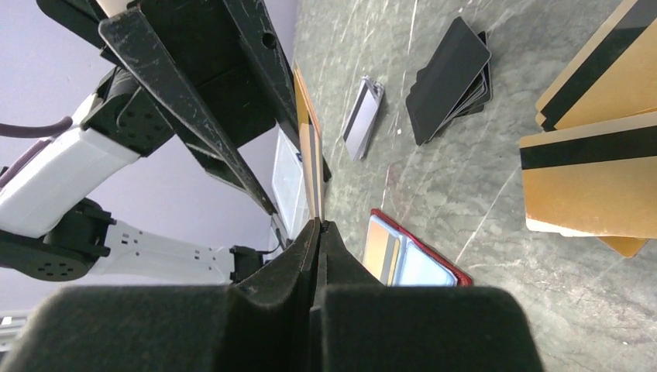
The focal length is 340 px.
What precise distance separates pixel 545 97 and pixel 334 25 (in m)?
0.421

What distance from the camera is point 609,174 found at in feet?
0.507

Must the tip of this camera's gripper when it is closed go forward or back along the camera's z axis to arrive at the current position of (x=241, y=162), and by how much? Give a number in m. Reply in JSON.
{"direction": "forward", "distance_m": 0.025}

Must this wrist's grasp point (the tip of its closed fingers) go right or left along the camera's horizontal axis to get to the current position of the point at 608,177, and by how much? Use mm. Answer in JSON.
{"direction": "right", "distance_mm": 133}

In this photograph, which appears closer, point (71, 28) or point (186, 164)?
point (71, 28)

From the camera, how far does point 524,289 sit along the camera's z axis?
0.683ft

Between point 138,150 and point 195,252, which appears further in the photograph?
point 195,252

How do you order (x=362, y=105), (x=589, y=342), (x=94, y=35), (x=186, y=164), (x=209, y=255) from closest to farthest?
(x=589, y=342), (x=94, y=35), (x=362, y=105), (x=209, y=255), (x=186, y=164)

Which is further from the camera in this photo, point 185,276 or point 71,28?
point 185,276

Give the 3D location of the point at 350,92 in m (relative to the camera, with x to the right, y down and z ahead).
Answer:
(0.022, -0.127, 0.466)

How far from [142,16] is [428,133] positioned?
22.1cm

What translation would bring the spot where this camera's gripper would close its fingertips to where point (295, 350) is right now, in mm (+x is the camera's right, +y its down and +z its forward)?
(-1, 11, -90)

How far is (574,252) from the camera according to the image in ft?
0.596

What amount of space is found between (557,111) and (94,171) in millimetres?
378

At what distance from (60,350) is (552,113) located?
8.56 inches

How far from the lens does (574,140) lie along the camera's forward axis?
0.169 metres

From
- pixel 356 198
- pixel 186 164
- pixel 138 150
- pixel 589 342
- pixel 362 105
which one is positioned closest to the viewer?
pixel 589 342

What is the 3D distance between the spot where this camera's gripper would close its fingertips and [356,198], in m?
0.290

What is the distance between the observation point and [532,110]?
0.682 ft

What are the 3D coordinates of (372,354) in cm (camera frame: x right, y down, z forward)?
(0.3, 1.5, 2.9)

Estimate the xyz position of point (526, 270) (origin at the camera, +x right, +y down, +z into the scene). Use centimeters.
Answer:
(12.0, 5.3, 20.8)

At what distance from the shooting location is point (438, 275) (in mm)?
271

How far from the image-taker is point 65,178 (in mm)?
320

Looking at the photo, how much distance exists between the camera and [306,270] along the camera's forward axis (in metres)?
0.087

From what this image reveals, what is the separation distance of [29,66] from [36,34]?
0.061 m

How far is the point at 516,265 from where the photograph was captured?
0.215m

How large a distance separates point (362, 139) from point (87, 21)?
274mm
